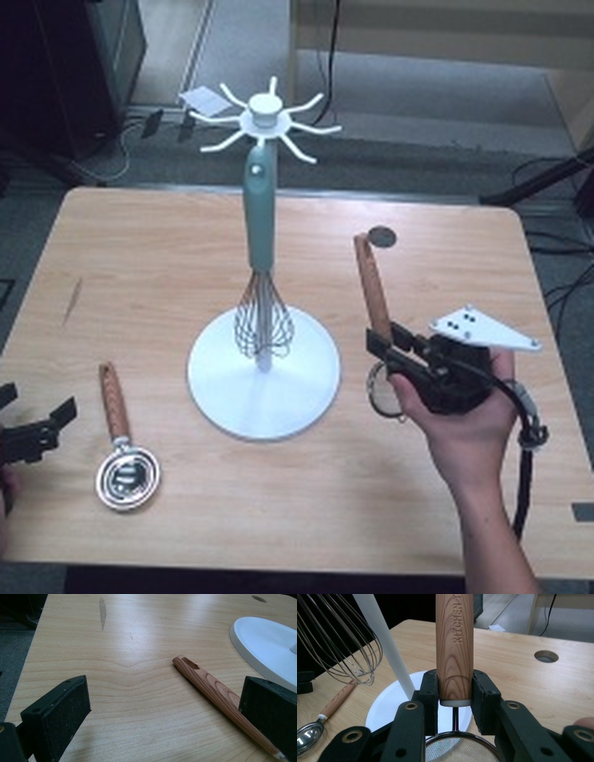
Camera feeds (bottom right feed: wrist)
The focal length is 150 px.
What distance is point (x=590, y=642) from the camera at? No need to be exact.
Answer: About 136 centimetres
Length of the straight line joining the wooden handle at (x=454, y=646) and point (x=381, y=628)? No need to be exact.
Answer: About 12 centimetres
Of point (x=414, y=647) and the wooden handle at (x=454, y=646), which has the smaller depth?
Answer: The wooden handle at (x=454, y=646)
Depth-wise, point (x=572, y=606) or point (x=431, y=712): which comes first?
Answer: Point (x=431, y=712)
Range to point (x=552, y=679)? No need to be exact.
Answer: About 31 centimetres
